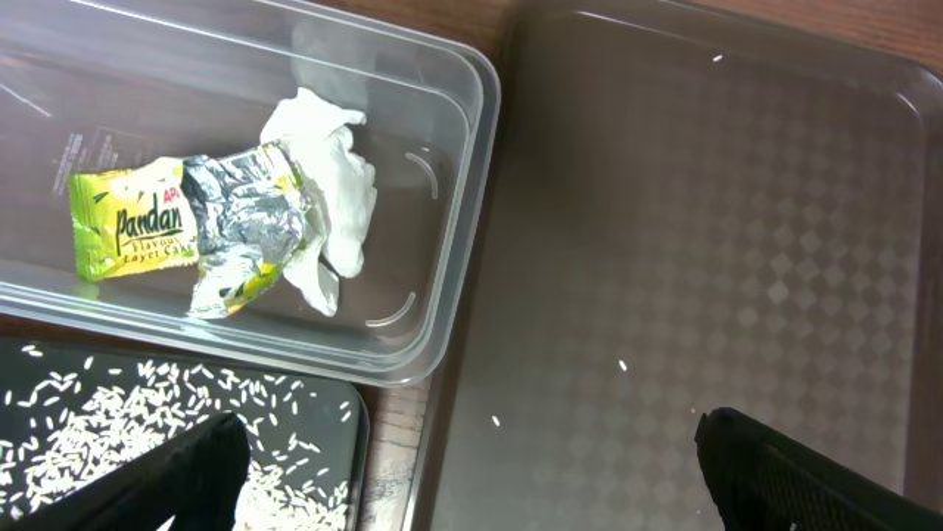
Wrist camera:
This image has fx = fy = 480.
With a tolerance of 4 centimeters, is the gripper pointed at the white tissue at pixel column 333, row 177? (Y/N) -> N.
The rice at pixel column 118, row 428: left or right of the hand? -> Left.
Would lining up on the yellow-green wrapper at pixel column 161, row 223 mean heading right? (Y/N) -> N.
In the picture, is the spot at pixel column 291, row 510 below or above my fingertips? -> Below.
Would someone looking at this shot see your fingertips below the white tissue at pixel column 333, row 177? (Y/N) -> Y.
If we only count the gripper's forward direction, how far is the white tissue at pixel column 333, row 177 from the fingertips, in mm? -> 155 millimeters.
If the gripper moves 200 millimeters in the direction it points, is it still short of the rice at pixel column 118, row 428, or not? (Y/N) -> N.
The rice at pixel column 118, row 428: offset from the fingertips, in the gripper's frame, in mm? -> 182 millimeters left, 109 millimeters down and 110 millimeters forward.
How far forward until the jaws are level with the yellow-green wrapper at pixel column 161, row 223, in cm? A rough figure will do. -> 16 centimeters.
